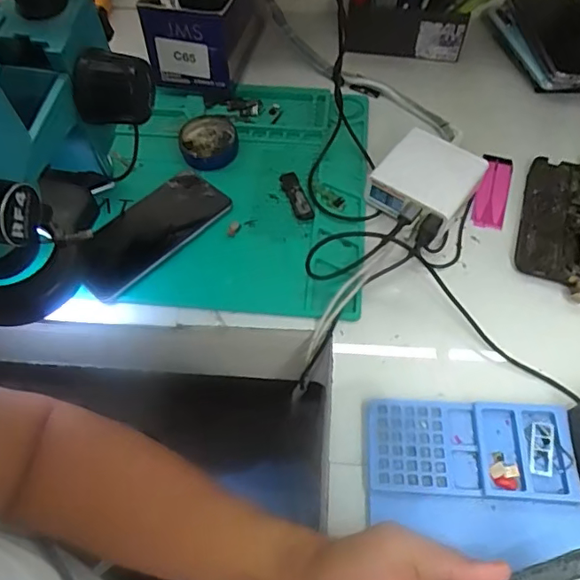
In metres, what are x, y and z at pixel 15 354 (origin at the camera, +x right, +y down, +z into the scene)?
(-0.294, 0.069, 0.569)

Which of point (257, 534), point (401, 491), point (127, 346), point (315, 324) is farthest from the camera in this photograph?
point (127, 346)

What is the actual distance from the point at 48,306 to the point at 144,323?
0.116 m

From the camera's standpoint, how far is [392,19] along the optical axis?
64.0cm

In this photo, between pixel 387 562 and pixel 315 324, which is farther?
pixel 315 324

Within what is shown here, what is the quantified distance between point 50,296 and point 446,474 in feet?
1.036

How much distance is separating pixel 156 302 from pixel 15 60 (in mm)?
221

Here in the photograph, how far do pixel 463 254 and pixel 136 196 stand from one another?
33.5 cm

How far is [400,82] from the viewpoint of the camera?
659 mm

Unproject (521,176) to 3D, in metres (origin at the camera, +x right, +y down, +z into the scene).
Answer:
(0.241, -0.119, 0.554)

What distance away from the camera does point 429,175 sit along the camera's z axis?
50.7 centimetres

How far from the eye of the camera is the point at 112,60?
0.394 meters

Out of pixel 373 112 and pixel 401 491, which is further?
pixel 373 112

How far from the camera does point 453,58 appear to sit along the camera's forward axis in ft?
2.139

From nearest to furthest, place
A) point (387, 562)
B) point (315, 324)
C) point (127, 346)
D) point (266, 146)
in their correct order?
point (387, 562) < point (315, 324) < point (127, 346) < point (266, 146)

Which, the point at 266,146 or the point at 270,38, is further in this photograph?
the point at 270,38

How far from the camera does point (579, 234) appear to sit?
49.6cm

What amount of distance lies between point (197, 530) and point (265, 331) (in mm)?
175

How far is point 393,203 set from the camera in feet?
1.721

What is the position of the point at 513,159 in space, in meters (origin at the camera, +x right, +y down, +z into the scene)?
(0.239, -0.140, 0.568)

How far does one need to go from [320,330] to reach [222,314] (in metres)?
0.089

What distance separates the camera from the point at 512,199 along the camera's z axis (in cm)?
53.6

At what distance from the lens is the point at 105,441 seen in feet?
1.355
